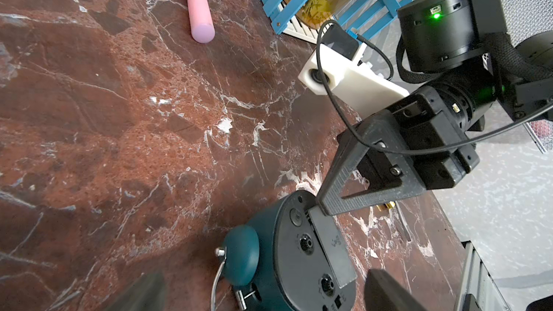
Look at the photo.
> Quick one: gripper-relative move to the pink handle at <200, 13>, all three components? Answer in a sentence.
In the end effector's own frame, reaching the pink handle at <200, 13> takes a move of 7.0 cm left, 8.3 cm up and 24.0 cm forward.
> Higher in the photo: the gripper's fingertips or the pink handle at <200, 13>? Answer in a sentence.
The pink handle at <200, 13> is higher in the photo.
